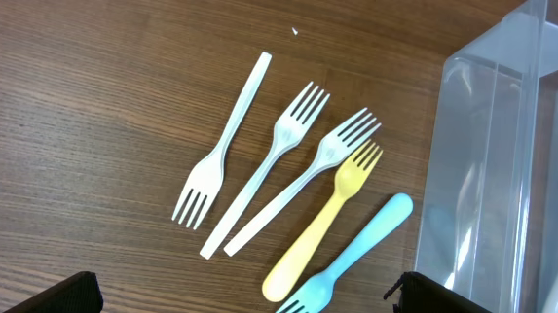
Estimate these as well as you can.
Would a rule saying the gripper must be to the right of the pale blue utensil handle near (394, 212), in the camera's view, be satisfied?
=> no
If the gripper must move away from the blue fork near (311, 297), should it shift right or left in this view?
=> left
From the camera's view, which way, left or right, would the gripper need to slide to meet the blue fork near (311, 297)?
=> right
If the pale blue utensil handle near (394, 212) and the white fork near (293, 124) were packed in a box in reverse order from how the photo shows them, which side would the pale blue utensil handle near (394, 212) be on, left or right?
=> left
Suppose the wrist-camera picture is spun 180 degrees. Of the yellow utensil near (358, 165) or the pale blue utensil handle near (394, 212), which ends up closer to the image's bottom?
=> the yellow utensil
